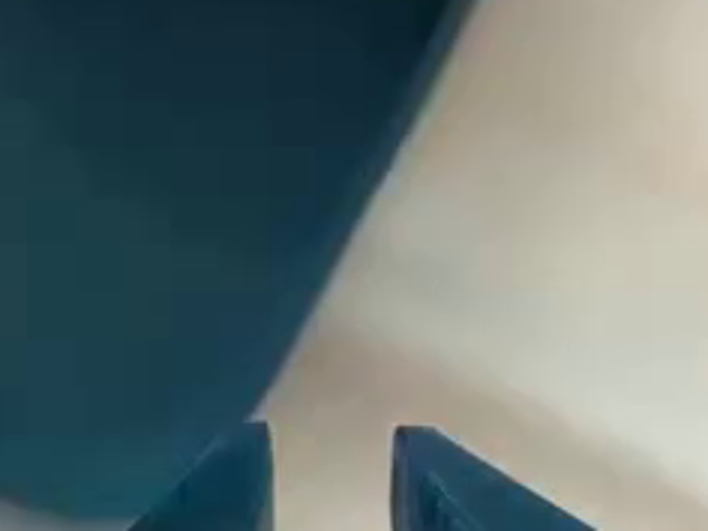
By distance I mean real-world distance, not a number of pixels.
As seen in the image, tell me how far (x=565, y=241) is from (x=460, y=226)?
0.059 ft

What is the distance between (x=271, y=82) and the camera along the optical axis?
17.0 centimetres

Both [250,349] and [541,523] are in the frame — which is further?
[250,349]

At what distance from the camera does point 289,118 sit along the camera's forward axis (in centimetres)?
17.0

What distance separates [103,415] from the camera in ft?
0.584

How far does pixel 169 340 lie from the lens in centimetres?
17.5

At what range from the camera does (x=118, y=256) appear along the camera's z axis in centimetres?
17.5

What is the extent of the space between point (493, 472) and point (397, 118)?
0.294ft

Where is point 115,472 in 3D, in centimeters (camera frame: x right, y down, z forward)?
(-4.5, 3.9, 17.9)

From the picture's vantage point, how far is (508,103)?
0.559ft

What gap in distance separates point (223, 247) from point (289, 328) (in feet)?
0.061

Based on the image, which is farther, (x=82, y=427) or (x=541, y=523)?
(x=82, y=427)

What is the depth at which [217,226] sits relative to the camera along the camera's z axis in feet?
0.566

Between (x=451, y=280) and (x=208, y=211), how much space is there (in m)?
0.044

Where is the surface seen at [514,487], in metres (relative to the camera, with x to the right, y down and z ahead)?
(0.014, 0.020, 0.089)

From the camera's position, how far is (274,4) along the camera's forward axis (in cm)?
16.8

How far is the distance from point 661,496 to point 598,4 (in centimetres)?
8.4

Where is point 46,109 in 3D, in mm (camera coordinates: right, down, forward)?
(-56, -28, 174)

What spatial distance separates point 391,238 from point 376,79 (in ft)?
0.091

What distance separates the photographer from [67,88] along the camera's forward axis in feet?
0.569
